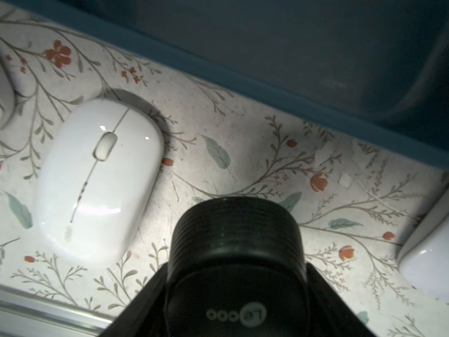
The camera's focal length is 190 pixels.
The length of the pale mouse near x=101, y=164 is about 9.2 cm.
The pale mouse near x=101, y=164 lies at roughly 10.6 cm from the camera.
